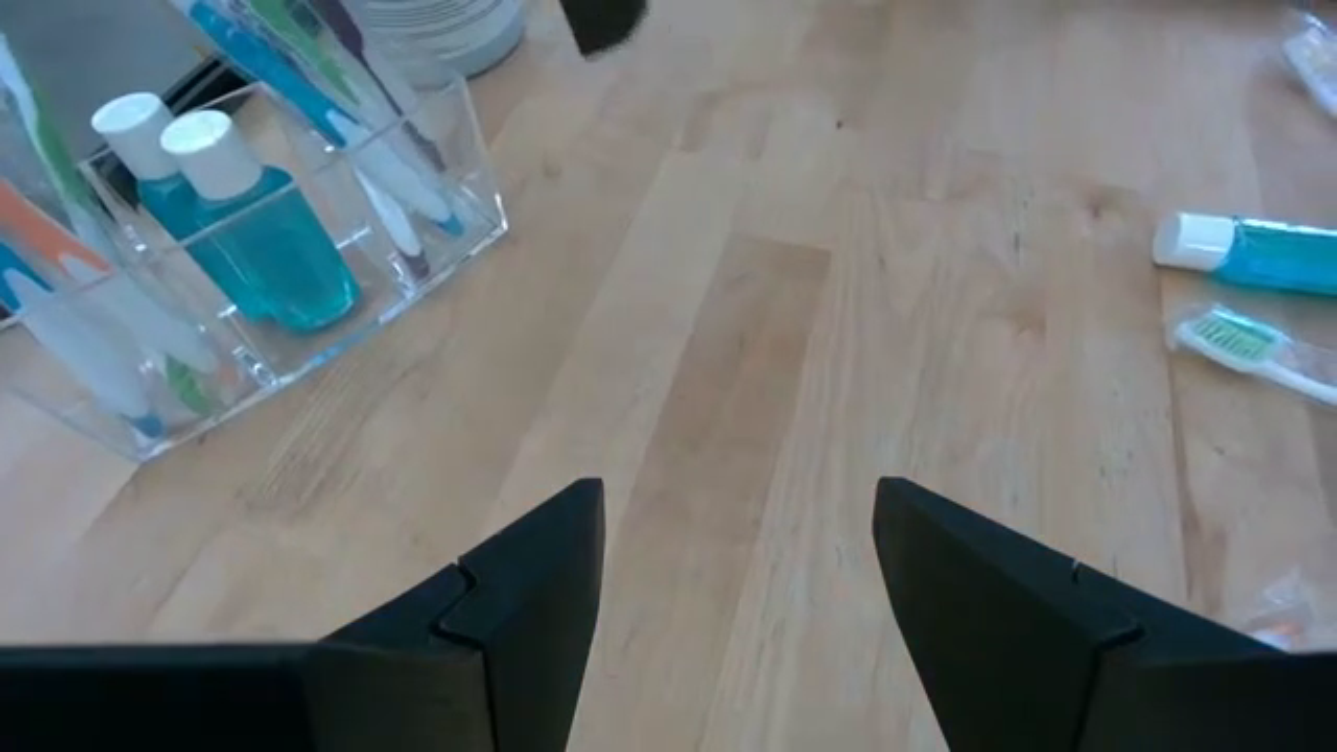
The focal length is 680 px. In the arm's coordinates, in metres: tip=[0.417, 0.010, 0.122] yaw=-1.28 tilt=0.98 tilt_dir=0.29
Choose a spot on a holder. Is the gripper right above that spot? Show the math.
Holder: pixel (251, 272)
Going straight down, the gripper lands at: (713, 680)
Gap right in the picture: about -0.163 m
Gap up in the picture: about 0.127 m
Picture right, in the arm's axes = (cos(yaw), sin(yaw)) = (cos(-1.28), sin(-1.28)) = (0.287, -0.958)
Picture up, in the arm's axes = (-sin(yaw), cos(yaw)) = (0.958, 0.287)
Move = gap right * picture right + gap up * picture up = -0.163 * (0.287, -0.958) + 0.127 * (0.958, 0.287) = (0.075, 0.193) m
New position = tip + move = (0.417, 0.010) + (0.075, 0.193) = (0.492, 0.203) m
Length of the move = sqrt(0.075^2 + 0.193^2) = 0.207 m
Lined up (within 0.02 m)? 0.207 >= 0.02, so no
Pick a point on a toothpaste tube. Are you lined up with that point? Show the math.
Toothpaste tube: pixel (1254, 251)
Going straight down, the gripper lands at: (713, 680)
Gap right in the picture: about 0.226 m
Gap up in the picture: about 0.155 m
Picture right, in the arm's axes = (cos(yaw), sin(yaw)) = (cos(-1.28), sin(-1.28)) = (0.287, -0.958)
Picture up, in the arm's axes = (-sin(yaw), cos(yaw)) = (0.958, 0.287)
Move = gap right * picture right + gap up * picture up = 0.226 * (0.287, -0.958) + 0.155 * (0.958, 0.287) = (0.213, -0.172) m
New position = tip + move = (0.417, 0.010) + (0.213, -0.172) = (0.630, -0.162) m
Length of the move = sqrt(0.213^2 + (-0.172)^2) = 0.274 m
Lined up (within 0.02 m)? 0.274 >= 0.02, so no
